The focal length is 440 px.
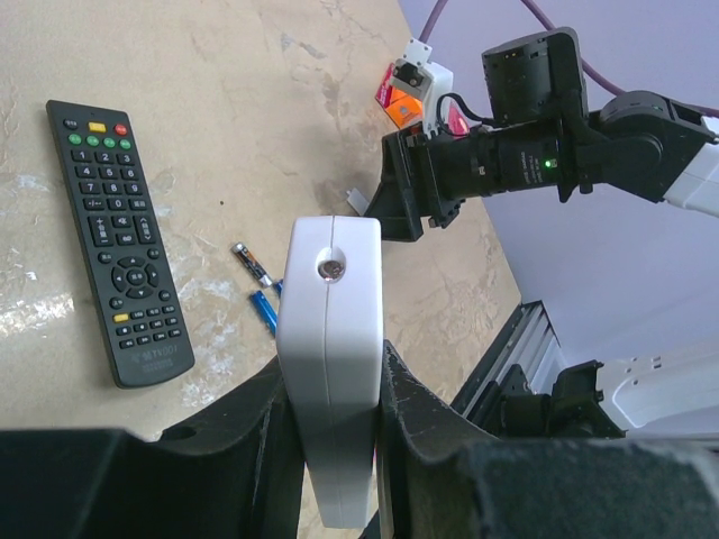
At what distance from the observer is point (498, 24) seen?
68.1 cm

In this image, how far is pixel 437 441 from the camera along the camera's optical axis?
6.8 centimetres

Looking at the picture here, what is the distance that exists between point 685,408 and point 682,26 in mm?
486

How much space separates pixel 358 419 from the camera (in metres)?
0.099

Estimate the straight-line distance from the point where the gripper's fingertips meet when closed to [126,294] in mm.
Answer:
176

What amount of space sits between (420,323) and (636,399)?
240mm

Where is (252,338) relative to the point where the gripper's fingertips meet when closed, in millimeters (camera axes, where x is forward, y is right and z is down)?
(195, -82, 27)

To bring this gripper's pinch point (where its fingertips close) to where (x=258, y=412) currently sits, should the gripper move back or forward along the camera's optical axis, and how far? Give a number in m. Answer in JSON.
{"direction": "back", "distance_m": 0.066}

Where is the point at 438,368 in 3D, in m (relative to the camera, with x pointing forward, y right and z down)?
(0.524, 0.086, 0.115)

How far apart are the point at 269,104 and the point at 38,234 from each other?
0.241 meters

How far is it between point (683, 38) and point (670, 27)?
0.023 m

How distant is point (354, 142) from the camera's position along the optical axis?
0.514 m

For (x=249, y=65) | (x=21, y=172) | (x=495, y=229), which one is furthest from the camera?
(x=495, y=229)

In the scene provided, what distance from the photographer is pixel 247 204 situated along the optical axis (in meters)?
0.374

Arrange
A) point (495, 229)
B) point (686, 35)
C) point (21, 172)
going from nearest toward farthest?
point (21, 172) → point (686, 35) → point (495, 229)

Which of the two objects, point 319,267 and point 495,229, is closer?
point 319,267

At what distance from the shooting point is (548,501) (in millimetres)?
30

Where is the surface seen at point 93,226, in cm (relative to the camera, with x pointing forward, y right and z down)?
(25.7, -16.2, -2.8)

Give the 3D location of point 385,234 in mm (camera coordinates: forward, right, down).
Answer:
(435, 19, -38)

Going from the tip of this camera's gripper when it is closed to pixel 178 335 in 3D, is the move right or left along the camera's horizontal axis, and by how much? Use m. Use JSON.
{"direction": "left", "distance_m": 0.110}

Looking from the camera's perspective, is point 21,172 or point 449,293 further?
point 449,293

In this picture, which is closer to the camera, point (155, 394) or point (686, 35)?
point (155, 394)

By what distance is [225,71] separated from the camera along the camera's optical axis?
394mm

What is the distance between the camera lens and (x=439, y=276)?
58.1 centimetres

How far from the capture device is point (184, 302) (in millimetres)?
310

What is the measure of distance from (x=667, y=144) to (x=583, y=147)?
55 mm

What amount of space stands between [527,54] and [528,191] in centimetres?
46.3
